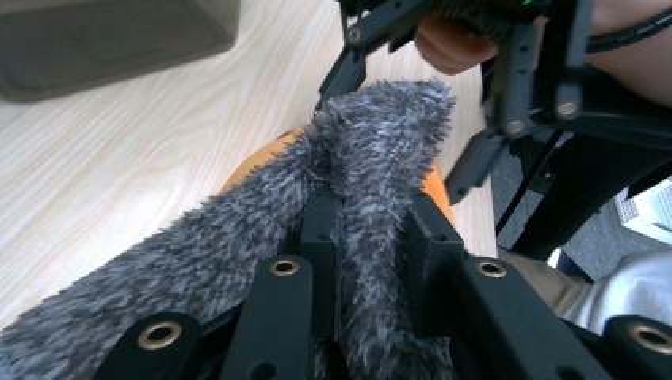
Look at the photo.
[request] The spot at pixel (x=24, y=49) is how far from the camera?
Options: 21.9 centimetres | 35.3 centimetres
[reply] 21.9 centimetres
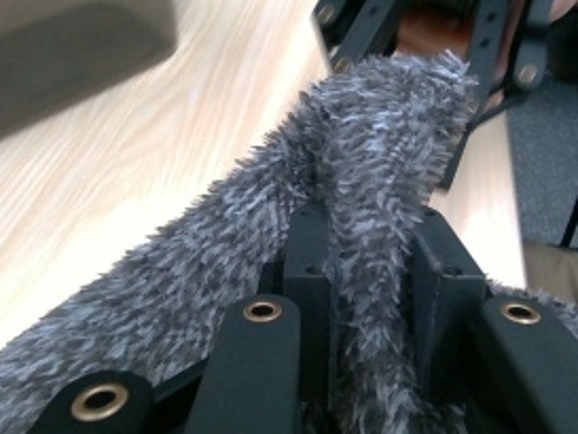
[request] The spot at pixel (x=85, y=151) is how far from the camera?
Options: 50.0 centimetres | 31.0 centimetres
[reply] 31.0 centimetres
